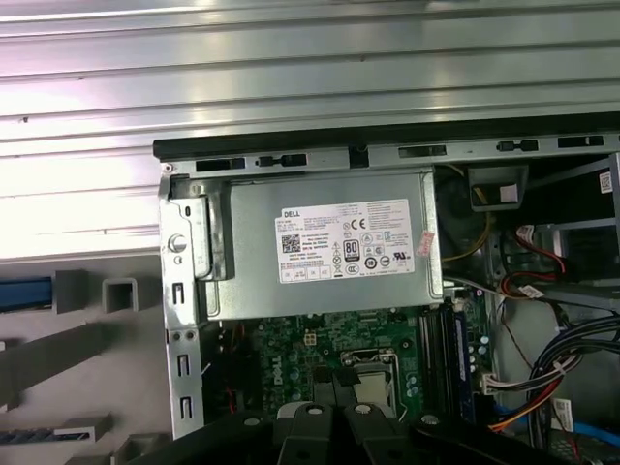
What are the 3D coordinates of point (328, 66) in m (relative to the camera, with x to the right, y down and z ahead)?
(0.021, -0.173, 0.386)

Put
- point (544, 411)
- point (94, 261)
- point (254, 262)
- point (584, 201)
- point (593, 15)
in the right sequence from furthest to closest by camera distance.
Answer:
point (593, 15) > point (94, 261) > point (544, 411) > point (584, 201) > point (254, 262)

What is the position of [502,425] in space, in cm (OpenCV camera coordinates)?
(16.7, 16.2, 32.7)

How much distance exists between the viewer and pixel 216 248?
0.210 metres

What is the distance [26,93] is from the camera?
1.249ft

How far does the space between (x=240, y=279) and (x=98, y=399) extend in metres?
0.251

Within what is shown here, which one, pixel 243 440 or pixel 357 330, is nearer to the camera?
pixel 243 440

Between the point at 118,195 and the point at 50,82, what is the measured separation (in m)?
0.135

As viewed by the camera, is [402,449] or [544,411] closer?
[402,449]

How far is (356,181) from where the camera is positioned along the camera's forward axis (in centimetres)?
22.1

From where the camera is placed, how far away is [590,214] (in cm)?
25.0

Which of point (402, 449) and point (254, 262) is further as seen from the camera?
point (254, 262)

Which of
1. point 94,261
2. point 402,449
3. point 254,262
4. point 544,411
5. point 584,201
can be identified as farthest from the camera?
point 94,261

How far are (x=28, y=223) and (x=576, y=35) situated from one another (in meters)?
0.586

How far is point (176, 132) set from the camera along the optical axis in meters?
0.381

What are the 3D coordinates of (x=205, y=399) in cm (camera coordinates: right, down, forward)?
(-5.6, 8.8, 20.7)

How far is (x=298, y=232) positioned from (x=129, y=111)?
267 mm

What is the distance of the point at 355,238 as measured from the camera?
220 mm

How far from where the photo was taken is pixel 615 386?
37.9 centimetres

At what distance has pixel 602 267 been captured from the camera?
0.838 ft

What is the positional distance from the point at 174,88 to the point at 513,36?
0.350 meters

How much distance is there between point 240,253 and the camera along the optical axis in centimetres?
21.8

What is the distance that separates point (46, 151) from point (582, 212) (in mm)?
467
